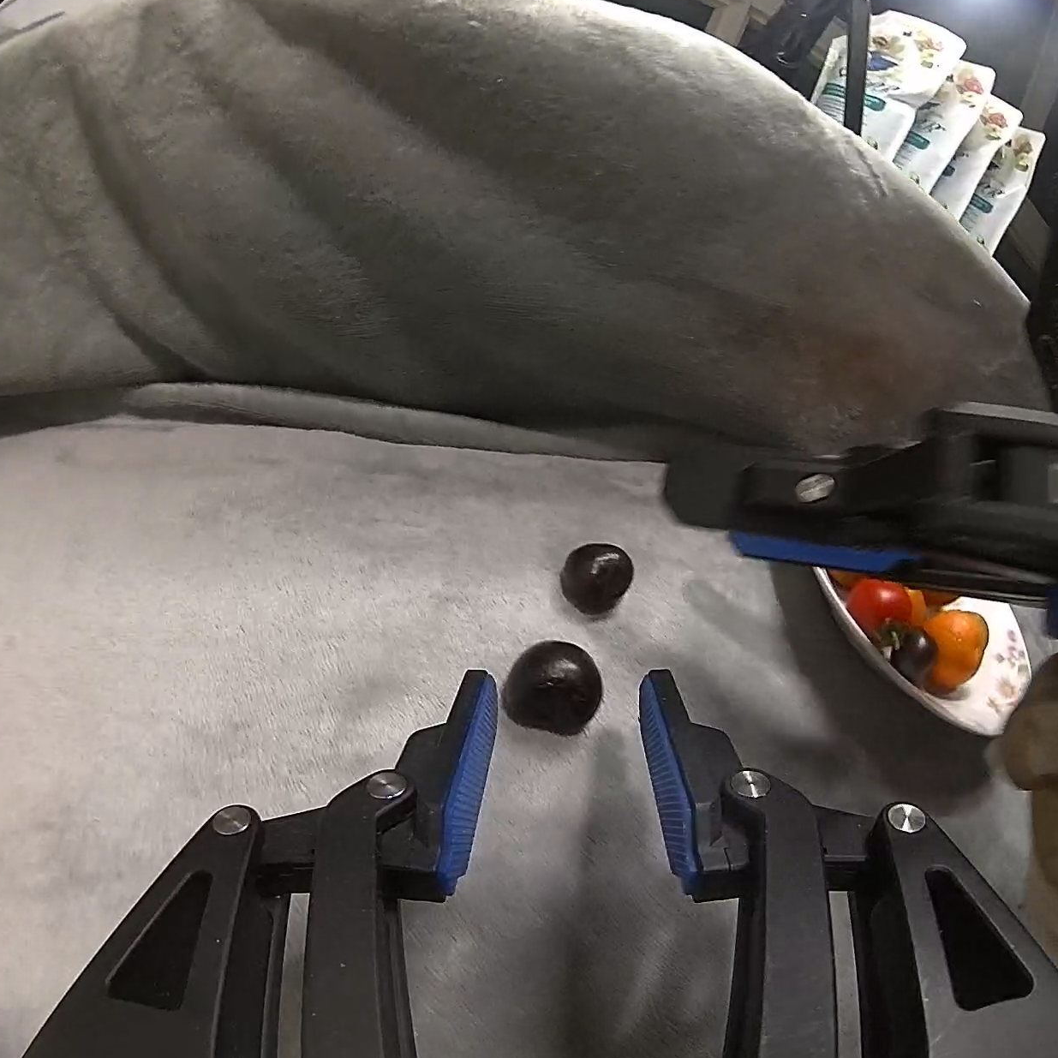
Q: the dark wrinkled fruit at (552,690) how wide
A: 2.7 centimeters or so.
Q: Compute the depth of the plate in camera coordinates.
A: I'd estimate 18.7 centimeters.
